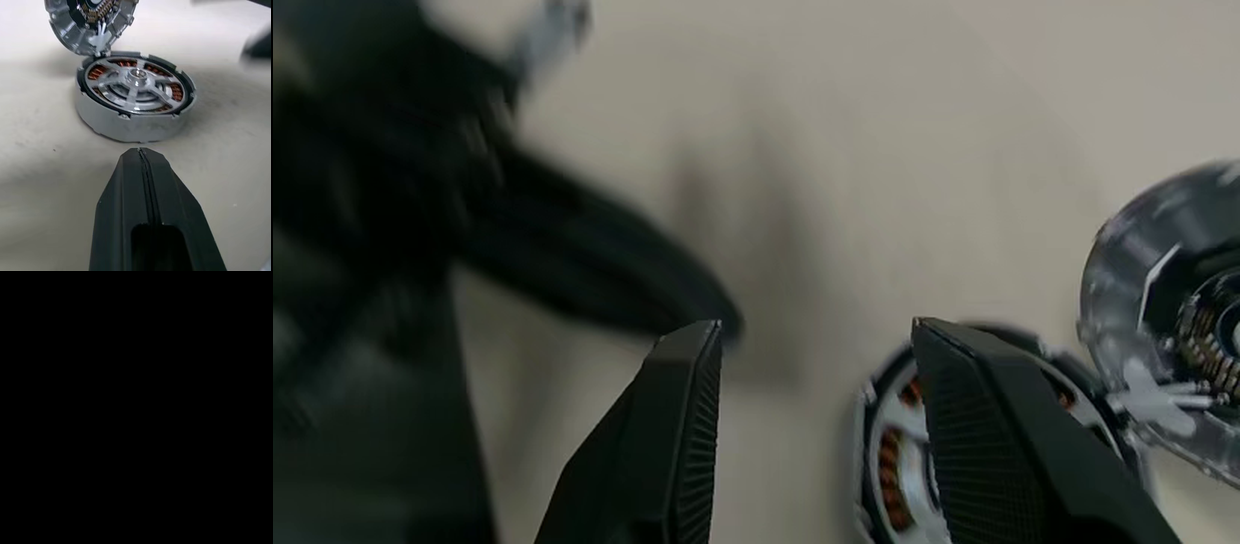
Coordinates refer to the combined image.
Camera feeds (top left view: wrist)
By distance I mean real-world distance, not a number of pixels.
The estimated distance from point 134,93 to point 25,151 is nine centimetres.
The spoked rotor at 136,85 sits eighteen centimetres from the camera.
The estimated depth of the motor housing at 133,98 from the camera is seventeen centimetres.
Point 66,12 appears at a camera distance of seventeen centimetres.
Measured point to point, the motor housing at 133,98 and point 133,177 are eleven centimetres apart.
